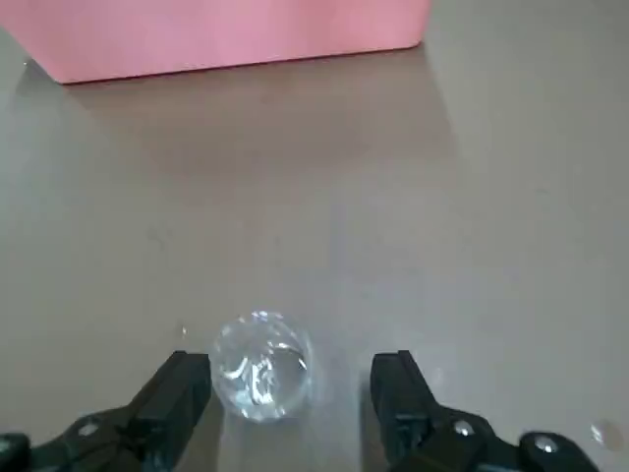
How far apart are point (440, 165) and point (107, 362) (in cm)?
22.2

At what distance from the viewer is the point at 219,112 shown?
11.00 inches

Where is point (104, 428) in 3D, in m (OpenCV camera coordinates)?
(-0.051, 0.045, 0.091)

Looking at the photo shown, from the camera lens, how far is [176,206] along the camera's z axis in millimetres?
241

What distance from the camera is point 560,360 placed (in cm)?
18.0

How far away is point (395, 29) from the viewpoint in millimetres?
281

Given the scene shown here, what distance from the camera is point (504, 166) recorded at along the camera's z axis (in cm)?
23.7

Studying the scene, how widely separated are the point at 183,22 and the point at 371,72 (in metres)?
0.140

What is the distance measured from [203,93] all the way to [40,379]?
0.706ft

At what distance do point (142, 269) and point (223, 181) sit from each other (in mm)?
74

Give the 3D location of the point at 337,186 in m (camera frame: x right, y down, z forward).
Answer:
(0.013, -0.034, 0.239)

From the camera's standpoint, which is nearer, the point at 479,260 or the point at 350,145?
the point at 479,260

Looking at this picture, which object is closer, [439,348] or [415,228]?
[439,348]

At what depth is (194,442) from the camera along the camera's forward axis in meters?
0.174

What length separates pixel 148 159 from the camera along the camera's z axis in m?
0.262

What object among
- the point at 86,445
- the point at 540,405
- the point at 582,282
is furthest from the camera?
the point at 582,282

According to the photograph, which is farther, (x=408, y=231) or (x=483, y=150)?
(x=483, y=150)

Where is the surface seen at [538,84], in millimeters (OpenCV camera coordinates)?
(158, -112, 270)

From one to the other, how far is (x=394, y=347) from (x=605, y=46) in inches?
11.18

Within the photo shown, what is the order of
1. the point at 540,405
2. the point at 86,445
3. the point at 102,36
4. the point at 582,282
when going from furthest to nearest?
the point at 102,36, the point at 582,282, the point at 540,405, the point at 86,445

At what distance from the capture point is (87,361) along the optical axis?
7.73 inches

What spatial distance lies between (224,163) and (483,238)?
169mm

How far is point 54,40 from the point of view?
27.2 centimetres
